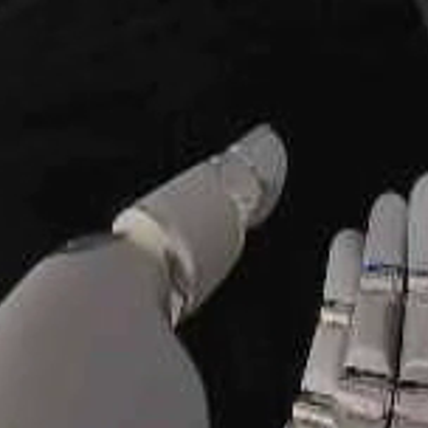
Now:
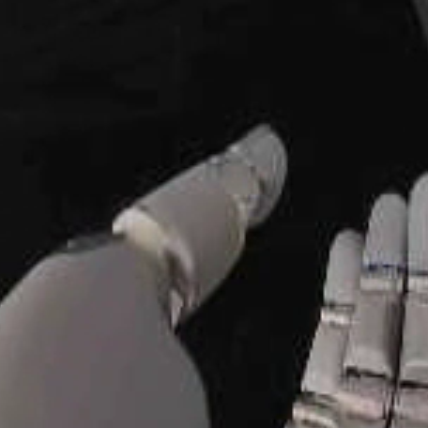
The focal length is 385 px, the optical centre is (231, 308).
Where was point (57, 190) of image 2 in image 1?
[58, 221]
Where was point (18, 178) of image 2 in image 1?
[18, 209]
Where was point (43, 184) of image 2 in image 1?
[44, 215]
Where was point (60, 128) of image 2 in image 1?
[61, 157]
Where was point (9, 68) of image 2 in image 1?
[11, 97]
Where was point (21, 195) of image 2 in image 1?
[21, 226]
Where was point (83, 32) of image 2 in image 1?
[84, 60]
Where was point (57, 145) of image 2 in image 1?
[58, 175]
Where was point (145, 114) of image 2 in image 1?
[147, 144]
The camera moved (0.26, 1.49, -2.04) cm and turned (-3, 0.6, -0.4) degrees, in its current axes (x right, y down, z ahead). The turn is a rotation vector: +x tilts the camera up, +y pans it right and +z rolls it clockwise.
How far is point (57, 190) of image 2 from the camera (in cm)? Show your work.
Same point in image 1: (58, 221)
Lens distortion: too large to triangulate
Estimated depth: about 79.1 cm
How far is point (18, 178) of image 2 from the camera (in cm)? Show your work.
Same point in image 1: (18, 209)
Lens distortion: too large to triangulate
Estimated depth: about 83.4 cm
